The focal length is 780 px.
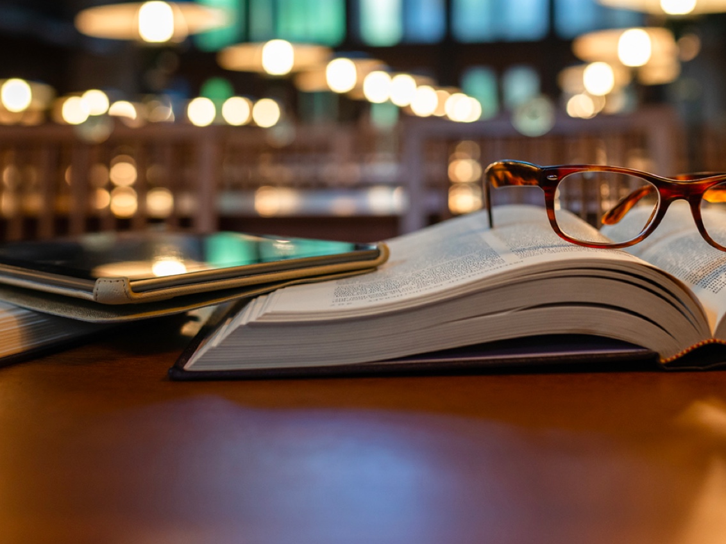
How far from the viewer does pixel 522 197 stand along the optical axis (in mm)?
1427

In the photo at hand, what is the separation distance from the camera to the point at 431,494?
0.80ft

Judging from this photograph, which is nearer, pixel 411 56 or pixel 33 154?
pixel 33 154

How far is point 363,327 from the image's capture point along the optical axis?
1.27 feet

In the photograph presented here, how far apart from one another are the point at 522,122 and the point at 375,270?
2.75 ft

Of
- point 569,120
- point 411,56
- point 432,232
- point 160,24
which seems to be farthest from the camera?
point 411,56

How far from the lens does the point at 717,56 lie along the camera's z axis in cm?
994

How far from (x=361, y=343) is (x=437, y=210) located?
4.15 feet

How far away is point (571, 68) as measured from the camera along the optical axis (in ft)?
26.9

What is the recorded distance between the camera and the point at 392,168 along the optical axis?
3.68 meters

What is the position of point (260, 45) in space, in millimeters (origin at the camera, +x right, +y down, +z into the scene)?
(-662, -1465, 5018)

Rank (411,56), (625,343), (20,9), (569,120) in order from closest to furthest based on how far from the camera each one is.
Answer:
(625,343) < (569,120) < (20,9) < (411,56)

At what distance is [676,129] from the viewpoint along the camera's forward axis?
4.34 ft

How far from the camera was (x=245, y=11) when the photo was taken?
10.6 m

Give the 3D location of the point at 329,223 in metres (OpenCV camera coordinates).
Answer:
(-0.07, -0.10, 1.64)

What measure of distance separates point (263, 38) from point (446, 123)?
385 inches

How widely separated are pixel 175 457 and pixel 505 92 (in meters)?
10.5

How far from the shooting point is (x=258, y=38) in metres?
10.6

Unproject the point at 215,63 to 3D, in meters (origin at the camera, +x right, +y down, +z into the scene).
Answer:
(-2.01, -2.83, 10.51)

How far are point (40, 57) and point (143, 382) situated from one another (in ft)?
31.5

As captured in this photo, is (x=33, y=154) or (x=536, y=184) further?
(x=33, y=154)

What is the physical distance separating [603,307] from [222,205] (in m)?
1.66

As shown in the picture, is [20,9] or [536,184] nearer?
[536,184]
